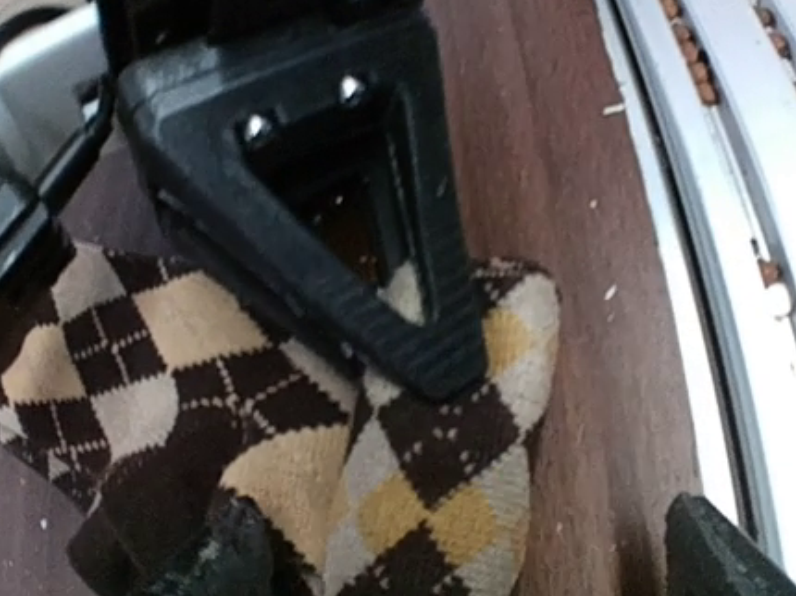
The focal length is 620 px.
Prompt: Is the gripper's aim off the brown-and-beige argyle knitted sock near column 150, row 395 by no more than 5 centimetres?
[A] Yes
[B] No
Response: B

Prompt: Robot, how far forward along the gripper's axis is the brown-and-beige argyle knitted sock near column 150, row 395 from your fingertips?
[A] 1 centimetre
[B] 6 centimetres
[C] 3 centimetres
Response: B

